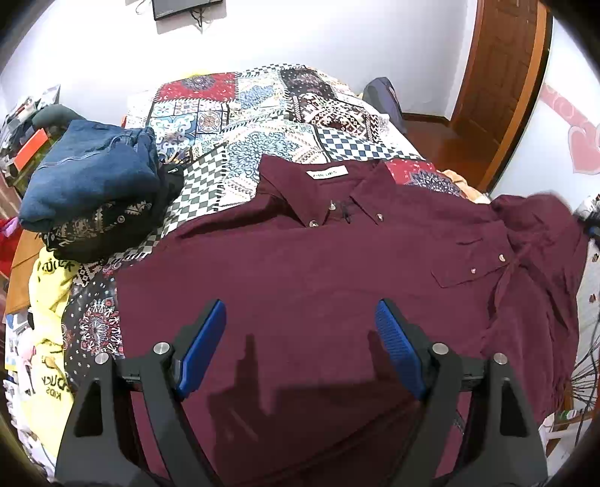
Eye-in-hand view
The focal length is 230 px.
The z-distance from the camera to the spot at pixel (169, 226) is 287 millimeters.
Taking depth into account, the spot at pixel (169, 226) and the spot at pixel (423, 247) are 332 millimeters apart.
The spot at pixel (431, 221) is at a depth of 283 millimeters.
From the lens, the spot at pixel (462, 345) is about 145 millimeters away.
